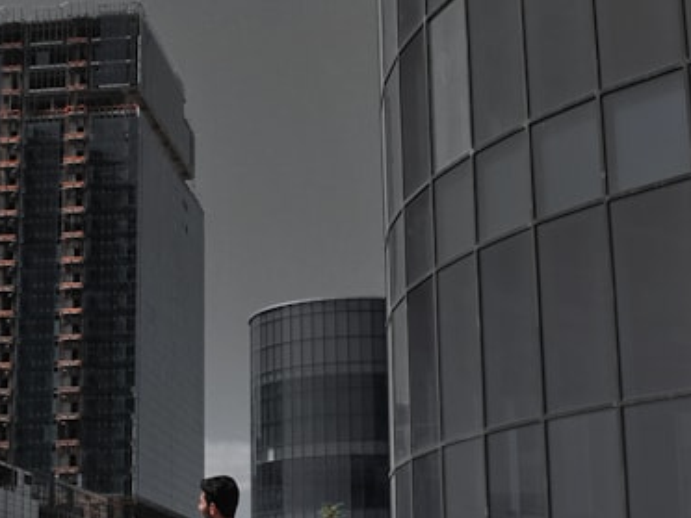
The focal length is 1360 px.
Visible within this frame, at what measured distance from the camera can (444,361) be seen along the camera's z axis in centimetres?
1960

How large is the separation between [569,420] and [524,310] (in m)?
1.66

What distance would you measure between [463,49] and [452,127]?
1133 millimetres

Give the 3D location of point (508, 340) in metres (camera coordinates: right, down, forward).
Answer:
(2.15, 1.10, 18.35)

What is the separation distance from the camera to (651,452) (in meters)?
16.3

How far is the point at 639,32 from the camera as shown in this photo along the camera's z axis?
1746cm

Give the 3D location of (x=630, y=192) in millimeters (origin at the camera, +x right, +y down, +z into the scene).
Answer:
(3493, -813, 17133)

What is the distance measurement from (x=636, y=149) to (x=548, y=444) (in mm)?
3851

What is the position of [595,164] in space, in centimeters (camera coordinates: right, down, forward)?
(314, -119, 1759)

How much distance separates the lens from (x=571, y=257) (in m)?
17.6

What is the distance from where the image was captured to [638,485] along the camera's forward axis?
16309 millimetres

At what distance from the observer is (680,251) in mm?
16531

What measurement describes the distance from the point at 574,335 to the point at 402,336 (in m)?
4.57

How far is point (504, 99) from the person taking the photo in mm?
19057

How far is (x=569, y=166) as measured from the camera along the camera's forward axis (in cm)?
1791

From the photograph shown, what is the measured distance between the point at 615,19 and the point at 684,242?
10.3 feet

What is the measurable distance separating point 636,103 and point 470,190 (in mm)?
2992

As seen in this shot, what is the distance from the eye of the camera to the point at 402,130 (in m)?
22.0
